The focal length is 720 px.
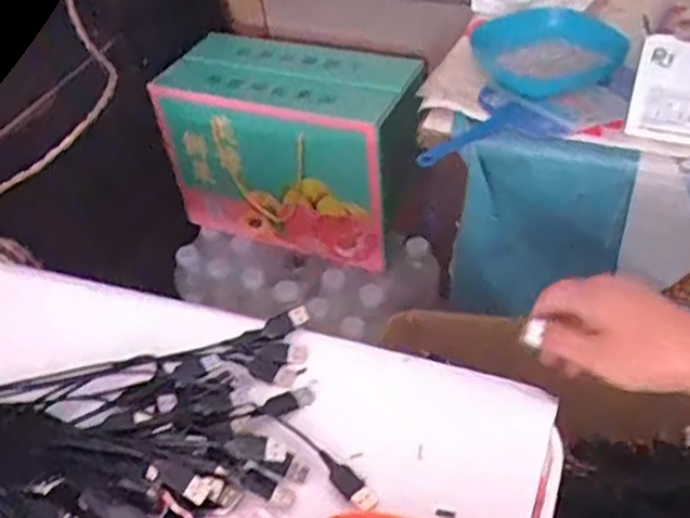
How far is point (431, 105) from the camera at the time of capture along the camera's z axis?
2.176 ft

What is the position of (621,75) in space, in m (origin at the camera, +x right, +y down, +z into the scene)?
(0.241, -0.160, 0.627)

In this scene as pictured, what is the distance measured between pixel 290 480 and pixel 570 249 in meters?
0.385

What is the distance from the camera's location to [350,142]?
818 millimetres

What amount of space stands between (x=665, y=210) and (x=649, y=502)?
0.308 metres

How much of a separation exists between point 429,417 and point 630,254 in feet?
1.008

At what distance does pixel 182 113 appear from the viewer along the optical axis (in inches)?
35.84

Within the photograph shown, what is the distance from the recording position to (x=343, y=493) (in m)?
0.435

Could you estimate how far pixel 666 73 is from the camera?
22.87 inches

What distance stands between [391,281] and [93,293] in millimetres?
447

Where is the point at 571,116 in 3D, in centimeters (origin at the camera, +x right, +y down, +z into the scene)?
(20.2, -12.7, 64.0)

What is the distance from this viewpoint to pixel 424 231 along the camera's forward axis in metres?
0.977

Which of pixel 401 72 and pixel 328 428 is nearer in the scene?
pixel 328 428

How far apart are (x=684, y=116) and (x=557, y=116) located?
4.07 inches

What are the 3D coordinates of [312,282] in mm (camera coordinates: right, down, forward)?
(-46, 33, 1011)

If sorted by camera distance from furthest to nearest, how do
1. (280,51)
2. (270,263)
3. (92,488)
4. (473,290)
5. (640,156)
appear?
1. (270,263)
2. (280,51)
3. (473,290)
4. (640,156)
5. (92,488)

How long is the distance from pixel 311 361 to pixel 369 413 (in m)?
0.060

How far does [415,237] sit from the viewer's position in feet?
3.246

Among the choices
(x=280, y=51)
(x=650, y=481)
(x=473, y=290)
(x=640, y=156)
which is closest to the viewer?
(x=640, y=156)

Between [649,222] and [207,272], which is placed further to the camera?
[207,272]

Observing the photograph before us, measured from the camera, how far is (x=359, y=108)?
828 mm

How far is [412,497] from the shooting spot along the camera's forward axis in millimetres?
432

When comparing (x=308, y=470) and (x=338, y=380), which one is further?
(x=338, y=380)
